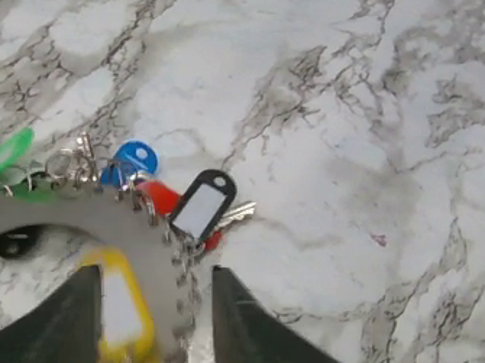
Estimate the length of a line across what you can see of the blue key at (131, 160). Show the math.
Physical span ≈ 2.9 cm
Edge pixels: (103, 171), (154, 152)
Span in pixels = √((154 − 103)² + (171 − 152)²) = 54 px
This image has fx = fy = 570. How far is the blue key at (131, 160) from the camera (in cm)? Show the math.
Distance from the camera = focal length × physical span / span in pixels = 570 × 2.9 / 54 = 30.6 cm
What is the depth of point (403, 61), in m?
0.376
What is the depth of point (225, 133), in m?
0.324
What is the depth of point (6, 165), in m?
0.273
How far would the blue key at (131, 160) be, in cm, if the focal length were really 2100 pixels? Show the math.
Distance from the camera = focal length × physical span / span in pixels = 2100 × 2.9 / 54 = 112.8 cm
